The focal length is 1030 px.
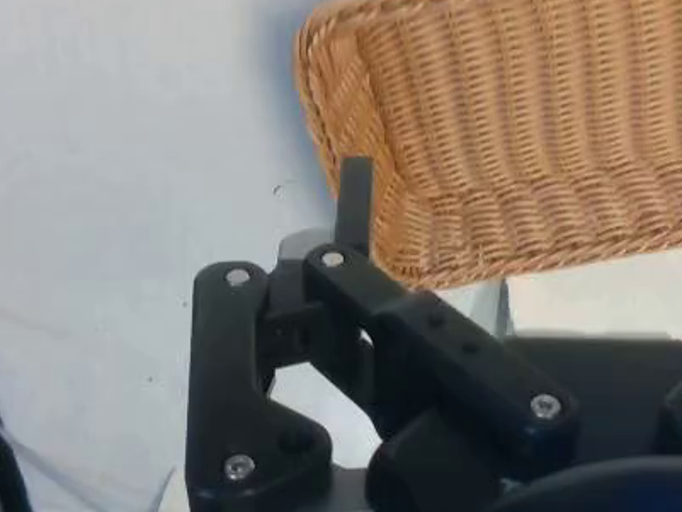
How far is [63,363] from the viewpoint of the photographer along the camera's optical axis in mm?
787

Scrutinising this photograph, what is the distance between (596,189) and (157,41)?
0.884 ft

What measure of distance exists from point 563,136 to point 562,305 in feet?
0.49

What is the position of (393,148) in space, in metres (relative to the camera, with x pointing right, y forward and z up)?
(0.032, 0.625, 0.064)

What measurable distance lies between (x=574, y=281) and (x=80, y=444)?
422mm

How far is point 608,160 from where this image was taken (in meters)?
0.62

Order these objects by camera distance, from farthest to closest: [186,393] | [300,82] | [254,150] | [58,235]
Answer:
[186,393]
[58,235]
[254,150]
[300,82]

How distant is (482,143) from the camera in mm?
618

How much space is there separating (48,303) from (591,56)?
16.14 inches

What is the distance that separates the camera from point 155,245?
0.71 meters

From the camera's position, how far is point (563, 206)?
2.040ft

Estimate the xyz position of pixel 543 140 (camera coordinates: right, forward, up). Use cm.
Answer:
(12.0, 61.4, 6.9)

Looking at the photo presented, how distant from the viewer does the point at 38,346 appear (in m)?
0.78

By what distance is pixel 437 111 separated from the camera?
60.5cm

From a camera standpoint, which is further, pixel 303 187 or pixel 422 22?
pixel 303 187

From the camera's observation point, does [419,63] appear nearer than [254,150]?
Yes

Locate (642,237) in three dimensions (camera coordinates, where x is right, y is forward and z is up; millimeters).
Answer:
(178, 604, 11)

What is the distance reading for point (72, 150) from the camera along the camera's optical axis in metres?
0.66

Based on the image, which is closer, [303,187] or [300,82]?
[300,82]

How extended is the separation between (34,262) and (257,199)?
16.5 cm

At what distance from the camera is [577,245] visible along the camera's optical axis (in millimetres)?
609

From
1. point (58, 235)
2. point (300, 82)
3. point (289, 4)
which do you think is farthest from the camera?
point (58, 235)

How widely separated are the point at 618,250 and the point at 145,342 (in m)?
0.35
